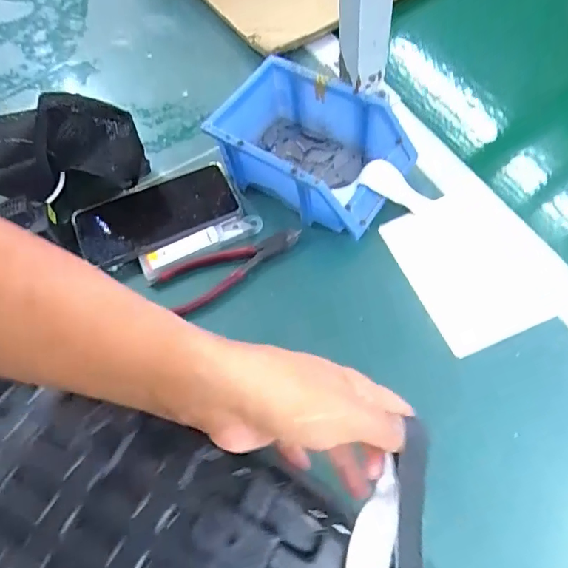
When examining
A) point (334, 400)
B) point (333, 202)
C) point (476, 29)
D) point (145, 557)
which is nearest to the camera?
point (334, 400)

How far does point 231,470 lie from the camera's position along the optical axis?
308 millimetres

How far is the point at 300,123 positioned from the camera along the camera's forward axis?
56.3 cm

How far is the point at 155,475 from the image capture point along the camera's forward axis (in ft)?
1.025

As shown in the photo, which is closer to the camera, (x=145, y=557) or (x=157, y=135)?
(x=145, y=557)

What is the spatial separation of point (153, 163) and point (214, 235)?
0.141 m

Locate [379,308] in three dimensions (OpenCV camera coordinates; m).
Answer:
(0.087, 0.022, 0.439)

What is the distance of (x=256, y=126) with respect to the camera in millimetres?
561

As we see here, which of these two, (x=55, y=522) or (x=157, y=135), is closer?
(x=55, y=522)

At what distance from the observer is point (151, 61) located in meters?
0.701

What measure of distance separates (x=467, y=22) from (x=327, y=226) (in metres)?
0.554

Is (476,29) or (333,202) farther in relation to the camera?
(476,29)

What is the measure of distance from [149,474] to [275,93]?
411mm

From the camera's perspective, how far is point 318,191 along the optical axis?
0.438m

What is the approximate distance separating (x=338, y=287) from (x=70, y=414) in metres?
0.249

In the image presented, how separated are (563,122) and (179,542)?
0.984m

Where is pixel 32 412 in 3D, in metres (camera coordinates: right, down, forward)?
(-0.178, 0.091, 0.341)

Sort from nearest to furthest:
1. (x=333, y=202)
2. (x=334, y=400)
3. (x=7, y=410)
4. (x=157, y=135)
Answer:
(x=334, y=400) → (x=7, y=410) → (x=333, y=202) → (x=157, y=135)

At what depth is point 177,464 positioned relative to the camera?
12.36 inches

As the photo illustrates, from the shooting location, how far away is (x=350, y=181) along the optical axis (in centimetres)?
50.9

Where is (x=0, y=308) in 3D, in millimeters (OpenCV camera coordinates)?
(-140, 12, 237)

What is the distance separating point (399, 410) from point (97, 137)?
408mm

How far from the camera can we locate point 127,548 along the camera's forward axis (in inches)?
11.77
